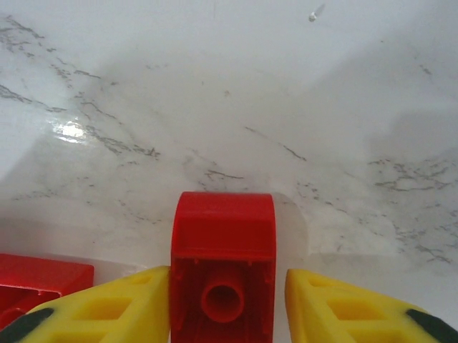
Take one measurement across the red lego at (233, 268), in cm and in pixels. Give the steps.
Actual size ≈ 3.1 cm
Edges: (171, 267), (274, 270)
Size in the image = sqrt((274 - 171)^2 + (270 - 267)^2) = 103 px
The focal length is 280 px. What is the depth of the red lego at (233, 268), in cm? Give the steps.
Depth = focal length * actual size / size in the image = 280 * 3.1 / 103 = 8.4 cm
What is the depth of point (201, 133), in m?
0.104
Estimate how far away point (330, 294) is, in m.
0.071
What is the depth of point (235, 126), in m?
0.103
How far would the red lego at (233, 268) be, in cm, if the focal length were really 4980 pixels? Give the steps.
Depth = focal length * actual size / size in the image = 4980 * 3.1 / 103 = 149.9 cm
